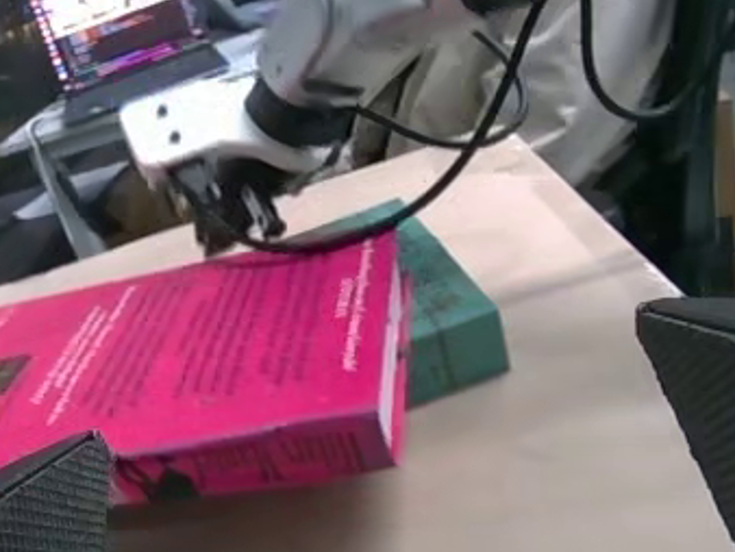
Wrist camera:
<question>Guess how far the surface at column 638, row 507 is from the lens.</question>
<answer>about 327 mm</answer>
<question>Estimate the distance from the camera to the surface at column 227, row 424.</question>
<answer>about 303 mm</answer>
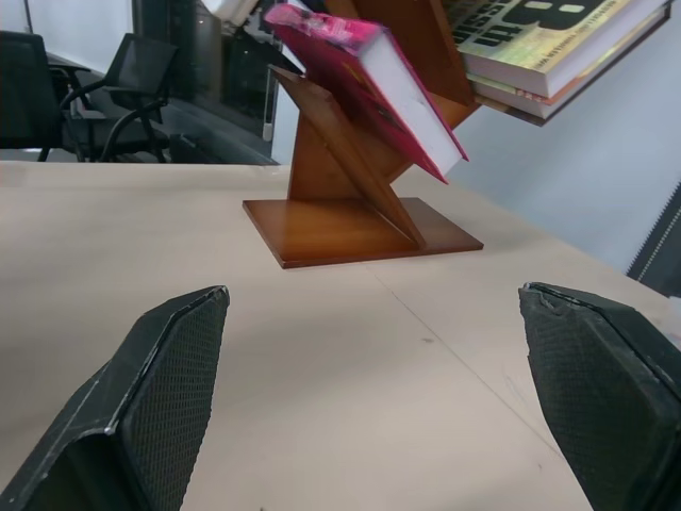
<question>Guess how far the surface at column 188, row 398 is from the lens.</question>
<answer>about 77 mm</answer>
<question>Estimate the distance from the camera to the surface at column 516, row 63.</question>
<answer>about 360 mm</answer>
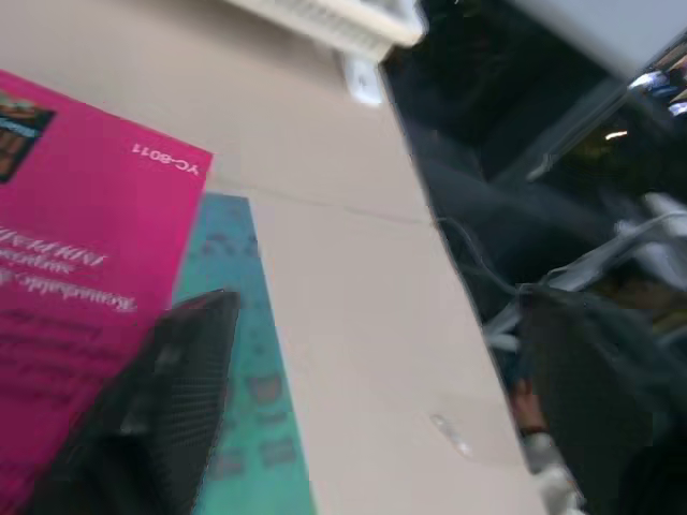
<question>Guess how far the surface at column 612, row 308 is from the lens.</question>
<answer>about 79 mm</answer>
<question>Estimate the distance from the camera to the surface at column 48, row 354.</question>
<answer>about 91 mm</answer>
